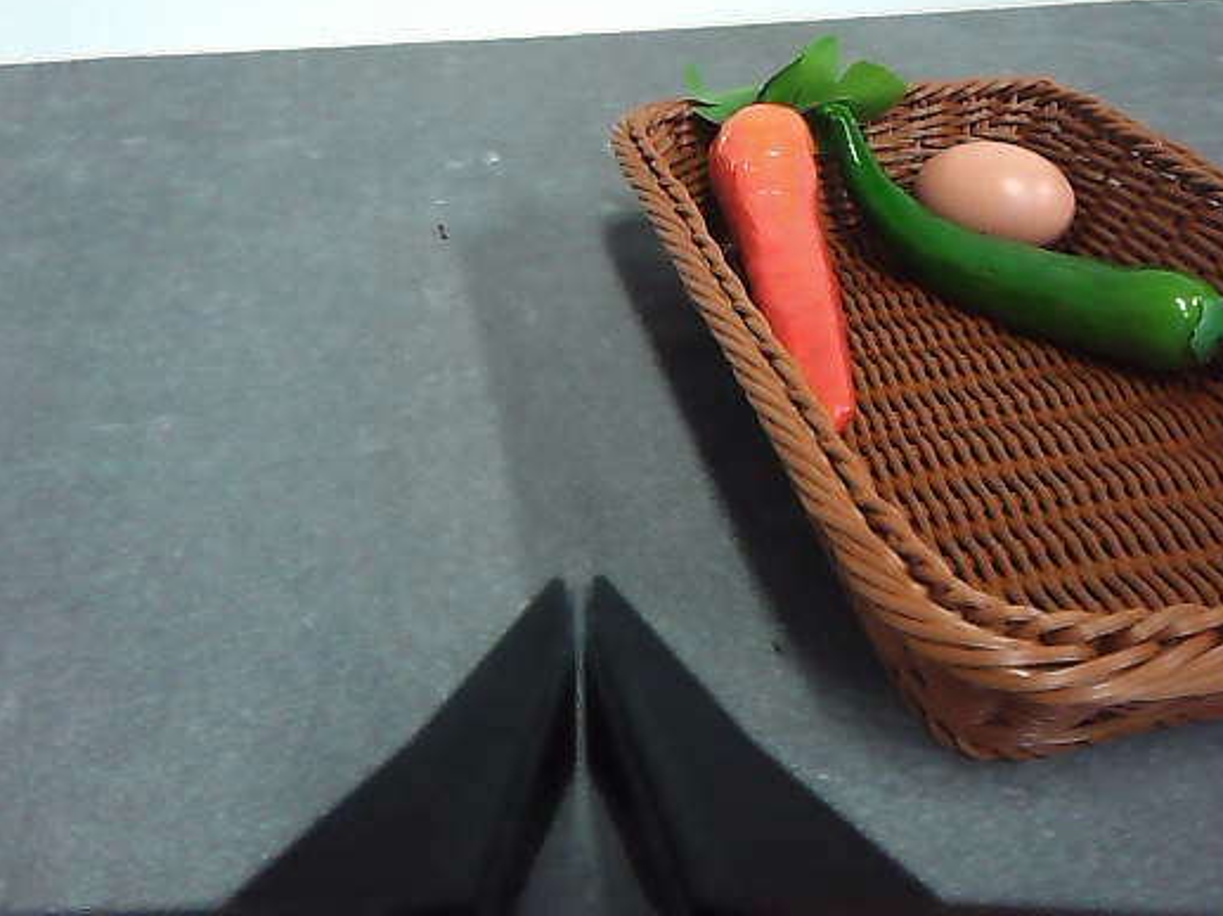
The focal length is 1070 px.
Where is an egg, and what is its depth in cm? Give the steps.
Pixel: (997, 192)
Edges: (923, 164), (1074, 214)
Apparent span = sqrt((1074 - 923)^2 + (214 - 164)^2) = 159 px
Physical span ≈ 5.8 cm
Distance from the camera = focal length * physical span / apparent span = 1070 * 5.8 / 159 = 39.0 cm
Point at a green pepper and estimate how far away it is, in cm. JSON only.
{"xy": [1025, 280], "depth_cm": 36.4}
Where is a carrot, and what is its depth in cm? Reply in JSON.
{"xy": [786, 244], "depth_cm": 35.9}
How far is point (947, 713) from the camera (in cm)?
22.7
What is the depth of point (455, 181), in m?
0.526
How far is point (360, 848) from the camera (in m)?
0.072
